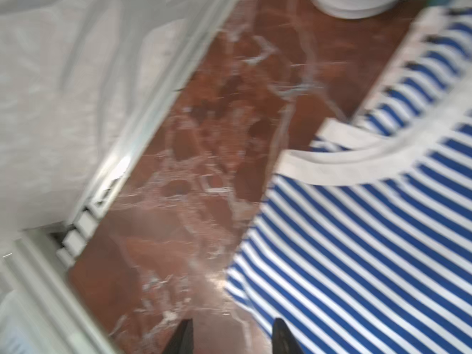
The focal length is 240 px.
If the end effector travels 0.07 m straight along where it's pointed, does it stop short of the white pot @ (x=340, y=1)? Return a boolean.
true

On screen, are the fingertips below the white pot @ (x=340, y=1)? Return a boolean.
true

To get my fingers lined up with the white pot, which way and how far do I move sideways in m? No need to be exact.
right 0.08 m

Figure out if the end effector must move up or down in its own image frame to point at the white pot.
up

